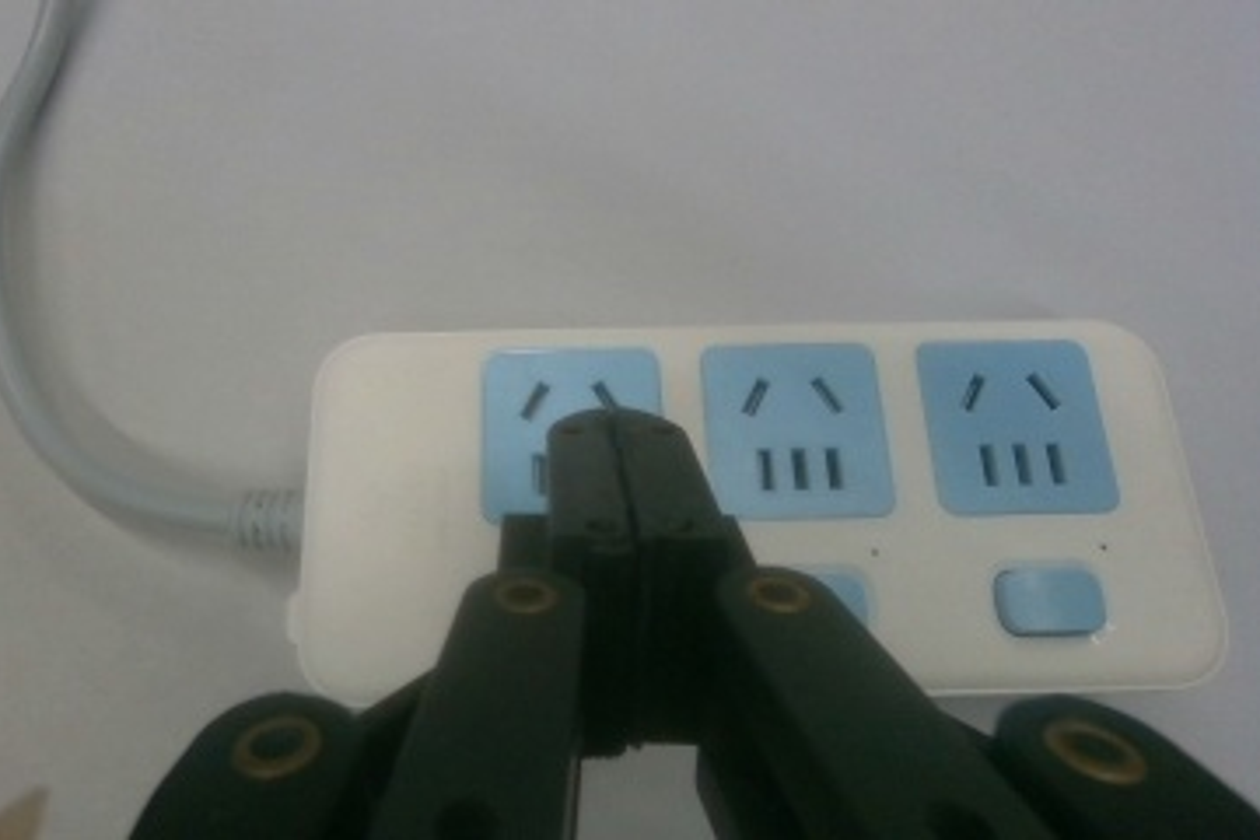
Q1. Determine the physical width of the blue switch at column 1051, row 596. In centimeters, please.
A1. 1.2 cm

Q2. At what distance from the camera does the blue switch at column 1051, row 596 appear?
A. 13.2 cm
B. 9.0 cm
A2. A

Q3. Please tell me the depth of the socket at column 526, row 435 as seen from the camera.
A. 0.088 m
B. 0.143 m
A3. B

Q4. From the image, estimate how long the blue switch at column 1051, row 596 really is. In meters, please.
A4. 0.019 m

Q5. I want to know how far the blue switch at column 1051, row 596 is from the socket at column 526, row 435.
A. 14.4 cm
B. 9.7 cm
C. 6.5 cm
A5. B

